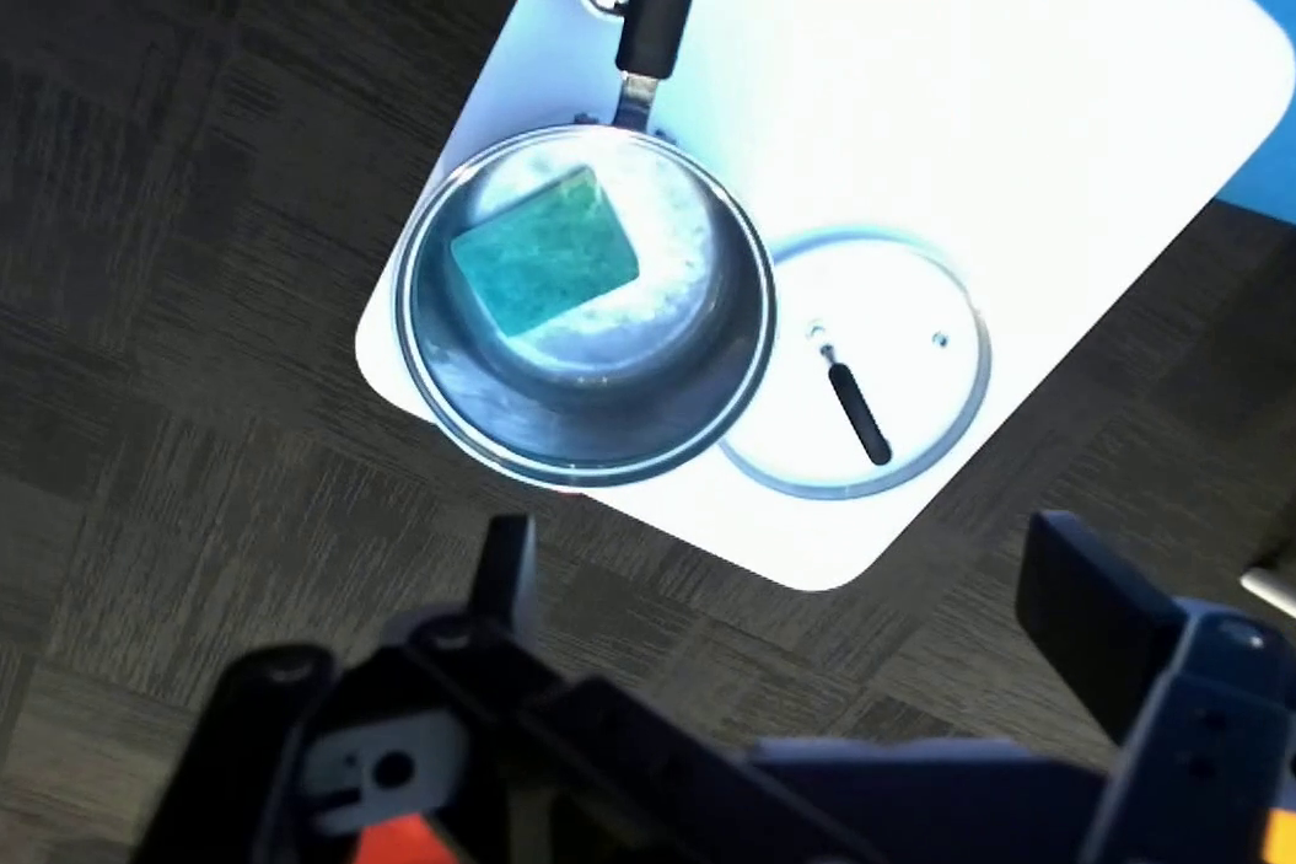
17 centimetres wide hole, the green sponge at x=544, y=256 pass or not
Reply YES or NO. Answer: YES
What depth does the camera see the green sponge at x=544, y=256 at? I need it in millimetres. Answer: 479 millimetres
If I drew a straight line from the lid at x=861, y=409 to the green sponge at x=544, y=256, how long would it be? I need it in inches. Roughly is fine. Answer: 7 inches
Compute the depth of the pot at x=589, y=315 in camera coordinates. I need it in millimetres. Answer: 516 millimetres
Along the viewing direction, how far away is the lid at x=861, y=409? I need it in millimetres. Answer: 469 millimetres
